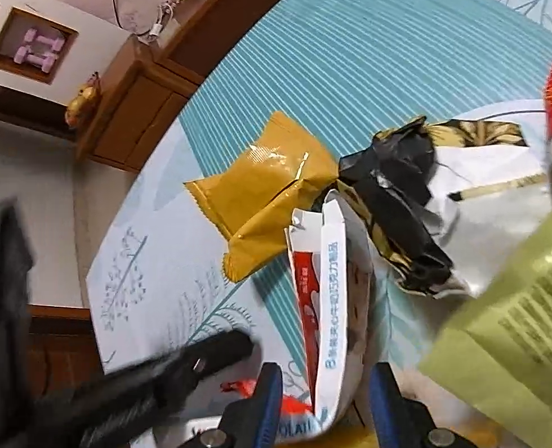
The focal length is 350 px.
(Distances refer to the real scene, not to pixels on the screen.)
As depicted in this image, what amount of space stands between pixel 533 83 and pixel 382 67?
3.26 inches

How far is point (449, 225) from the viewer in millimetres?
97

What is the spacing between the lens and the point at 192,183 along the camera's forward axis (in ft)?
0.682

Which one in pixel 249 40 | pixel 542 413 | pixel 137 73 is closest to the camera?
pixel 542 413

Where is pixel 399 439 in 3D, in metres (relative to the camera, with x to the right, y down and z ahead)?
(0.028, 0.051, 0.066)

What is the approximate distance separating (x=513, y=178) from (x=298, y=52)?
17.8 centimetres

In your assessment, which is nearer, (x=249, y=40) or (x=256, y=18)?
(x=249, y=40)

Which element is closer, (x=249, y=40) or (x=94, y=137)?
(x=249, y=40)

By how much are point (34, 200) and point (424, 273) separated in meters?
2.682

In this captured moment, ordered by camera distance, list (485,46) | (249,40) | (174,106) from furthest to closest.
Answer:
(174,106)
(249,40)
(485,46)

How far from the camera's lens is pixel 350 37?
19.5 centimetres

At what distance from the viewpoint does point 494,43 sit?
0.439 ft

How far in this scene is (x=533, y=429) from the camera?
60mm

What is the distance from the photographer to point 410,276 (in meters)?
0.106

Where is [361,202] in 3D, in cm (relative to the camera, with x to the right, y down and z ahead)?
(2.9, -0.8, 11.7)

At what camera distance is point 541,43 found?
11.7 centimetres

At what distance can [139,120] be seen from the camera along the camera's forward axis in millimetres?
1234

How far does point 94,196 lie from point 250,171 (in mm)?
2386

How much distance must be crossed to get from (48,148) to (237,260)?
10.146 ft

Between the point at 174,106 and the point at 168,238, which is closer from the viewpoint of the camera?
the point at 168,238

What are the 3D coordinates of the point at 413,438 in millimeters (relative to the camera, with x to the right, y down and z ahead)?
(32, 51, 66)

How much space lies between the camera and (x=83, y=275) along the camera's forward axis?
6.406 ft
